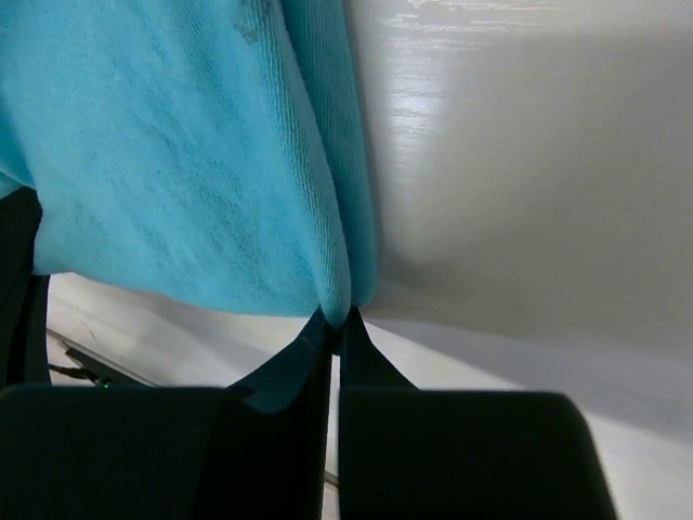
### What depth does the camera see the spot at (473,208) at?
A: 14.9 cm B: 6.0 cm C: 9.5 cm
C

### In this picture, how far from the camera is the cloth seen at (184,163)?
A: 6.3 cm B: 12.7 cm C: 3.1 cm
B

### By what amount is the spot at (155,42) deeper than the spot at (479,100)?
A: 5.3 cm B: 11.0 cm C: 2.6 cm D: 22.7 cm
C

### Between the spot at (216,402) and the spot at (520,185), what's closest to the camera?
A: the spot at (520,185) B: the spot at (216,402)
B

